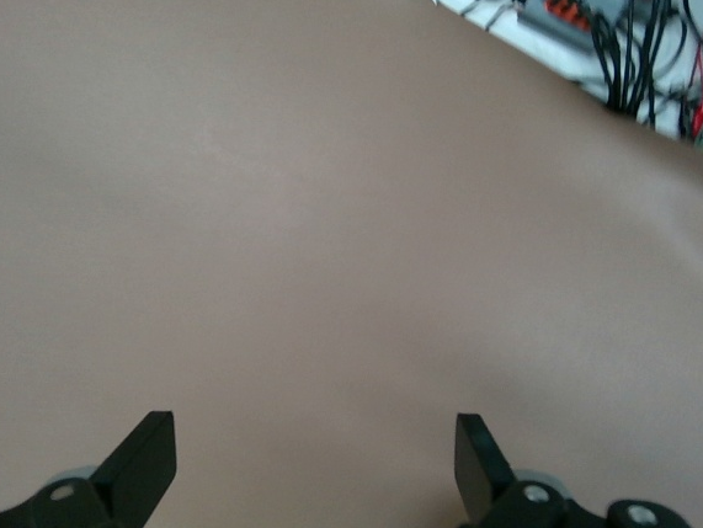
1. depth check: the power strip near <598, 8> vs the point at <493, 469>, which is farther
The power strip near <598, 8> lies farther out.
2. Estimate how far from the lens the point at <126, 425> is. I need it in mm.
I'd say 531 mm.
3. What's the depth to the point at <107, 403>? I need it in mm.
530 mm.
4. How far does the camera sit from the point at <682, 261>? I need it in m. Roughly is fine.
It's about 0.54 m away.
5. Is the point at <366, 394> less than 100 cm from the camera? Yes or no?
Yes.
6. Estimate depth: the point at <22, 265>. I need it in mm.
Roughly 526 mm from the viewpoint.
